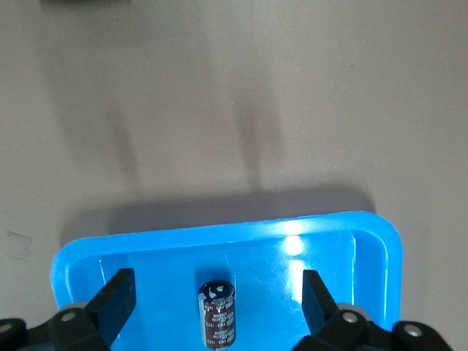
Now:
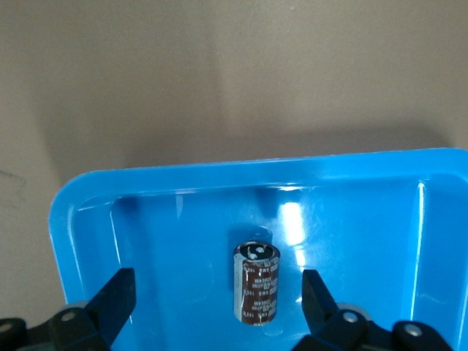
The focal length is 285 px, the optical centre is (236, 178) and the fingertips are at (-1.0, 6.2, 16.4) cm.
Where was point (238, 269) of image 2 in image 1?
[200, 306]
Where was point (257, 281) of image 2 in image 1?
[215, 316]
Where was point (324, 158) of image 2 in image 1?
[273, 221]
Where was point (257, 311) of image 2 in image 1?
[218, 339]
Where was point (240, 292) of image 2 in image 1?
[203, 324]
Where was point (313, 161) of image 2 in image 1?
[264, 224]
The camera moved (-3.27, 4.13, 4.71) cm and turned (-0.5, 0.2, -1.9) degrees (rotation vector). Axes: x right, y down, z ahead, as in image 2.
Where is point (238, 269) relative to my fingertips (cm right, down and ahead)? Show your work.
Match in image 1: (200, 306)
Lens distortion: small
Without the rotation = (200, 306) rotated by (0.5, -0.2, 1.9) degrees = (195, 302)
Parallax in x = 195 - 238 = -43 px
Pixels from centre = 195 - 236 = -41 px
Depth = (focal length · move right - pixels from centre · move ahead) / parallax = (285 · (-3.27) - (-41) · 4.71) / (-43) = (-931.95 - (-193.11)) / (-43) = -738.84 / (-43) = 17.2 cm
Right of the camera = (x - centre x) · depth / focal length = (238 - 236) · 17.2 / 285 = 0.1 cm
Down from the camera = (y - centre y) · depth / focal length = (269 - 178) · 17.2 / 285 = 5.5 cm
Offset = (right, down, depth) - fingertips = (0.1, 5.5, 17.2) - (-1.0, 6.2, 16.4) = (1.1, -0.7, 0.8) cm
Would the fingertips close on that exact spot? maybe
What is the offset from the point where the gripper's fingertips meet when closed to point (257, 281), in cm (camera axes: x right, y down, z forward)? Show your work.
Match in image 1: (215, 316)
Lens distortion: small
Without the rotation = (215, 316) rotated by (0.5, -0.2, 1.9) degrees = (210, 312)
Parallax in x = 210 - 257 = -47 px
Pixels from centre = 210 - 236 = -26 px
Depth = (focal length · move right - pixels from centre · move ahead) / parallax = (285 · (-3.27) - (-26) · 4.71) / (-47) = (-931.95 - (-122.46)) / (-47) = -809.49 / (-47) = 17.2 cm
Right of the camera = (x - centre x) · depth / focal length = (257 - 236) · 17.2 / 285 = 1.3 cm
Down from the camera = (y - centre y) · depth / focal length = (281 - 178) · 17.2 / 285 = 6.2 cm
Offset = (right, down, depth) - fingertips = (1.3, 6.2, 17.2) - (-1.0, 6.2, 16.4) = (2.3, 0.0, 0.8) cm
Would the fingertips close on that exact spot? maybe
